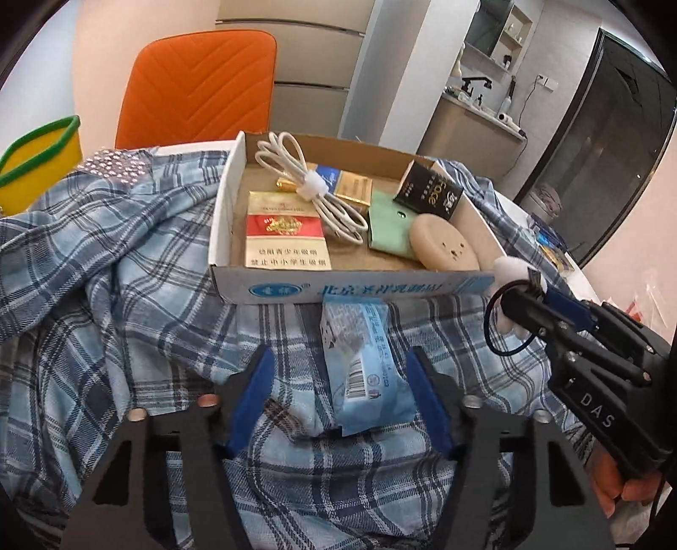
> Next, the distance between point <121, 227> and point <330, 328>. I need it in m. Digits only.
0.179
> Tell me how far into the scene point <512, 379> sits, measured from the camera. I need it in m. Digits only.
0.167
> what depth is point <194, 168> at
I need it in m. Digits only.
0.233
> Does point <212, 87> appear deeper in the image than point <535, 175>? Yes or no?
No.
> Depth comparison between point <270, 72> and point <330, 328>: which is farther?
point <270, 72>
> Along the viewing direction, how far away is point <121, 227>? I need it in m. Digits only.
0.148
